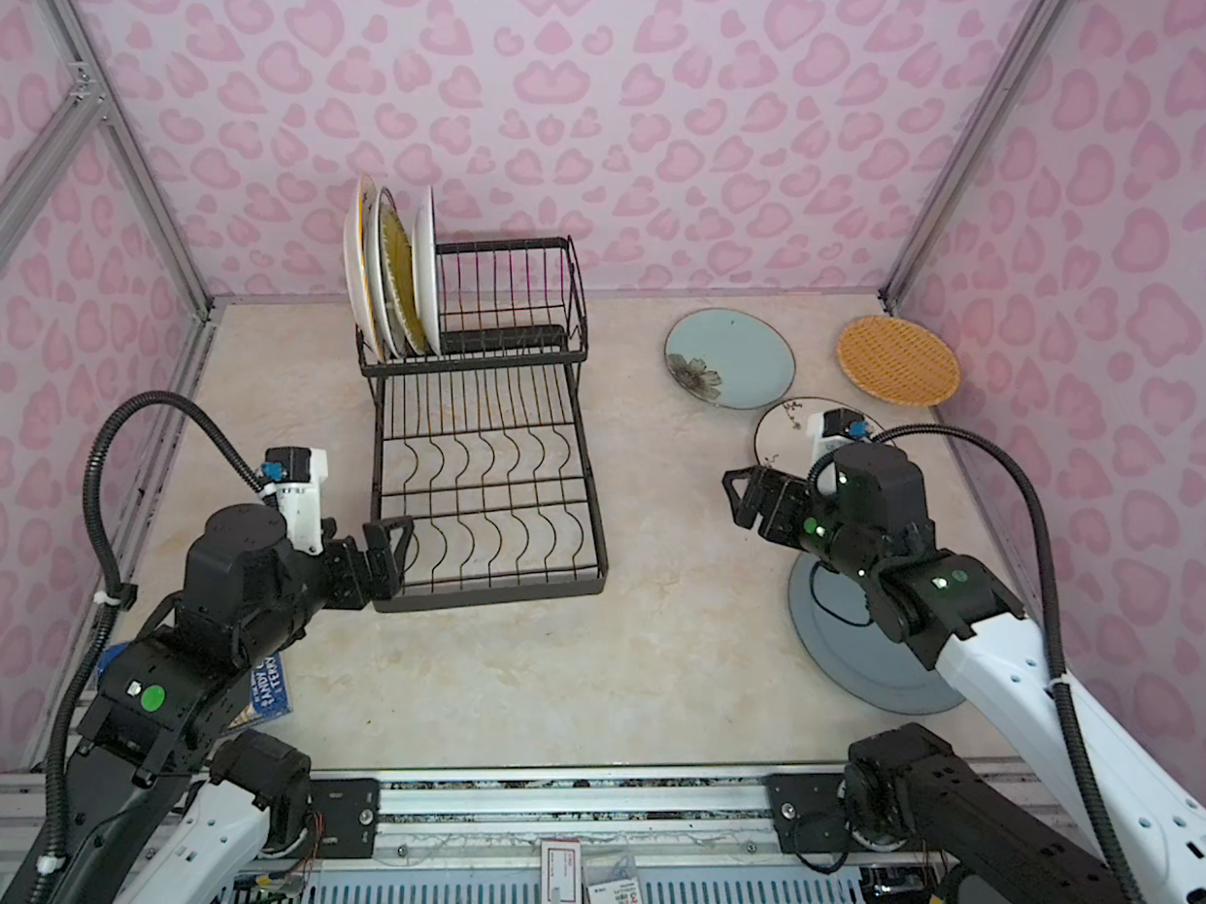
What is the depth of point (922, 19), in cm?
91.3
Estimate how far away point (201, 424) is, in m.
0.57
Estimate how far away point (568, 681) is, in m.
0.84
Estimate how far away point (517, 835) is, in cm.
74.3
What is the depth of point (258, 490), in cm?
58.8
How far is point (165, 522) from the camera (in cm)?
99.0
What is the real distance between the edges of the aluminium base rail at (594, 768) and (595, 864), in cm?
8.5
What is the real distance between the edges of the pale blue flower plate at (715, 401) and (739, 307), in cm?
19.0
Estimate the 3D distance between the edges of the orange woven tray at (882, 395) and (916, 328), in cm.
14.5
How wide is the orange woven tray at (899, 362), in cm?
18.4
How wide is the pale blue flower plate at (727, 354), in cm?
20.1
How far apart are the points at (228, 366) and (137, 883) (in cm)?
73.6
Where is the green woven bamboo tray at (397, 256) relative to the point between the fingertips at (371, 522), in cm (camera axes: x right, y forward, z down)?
1.7, 6.0, -27.1
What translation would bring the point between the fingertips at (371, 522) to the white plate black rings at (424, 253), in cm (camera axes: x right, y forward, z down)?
4.5, 6.5, -27.5
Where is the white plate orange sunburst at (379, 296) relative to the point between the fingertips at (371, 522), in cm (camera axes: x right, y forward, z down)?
0.0, 4.2, -22.7
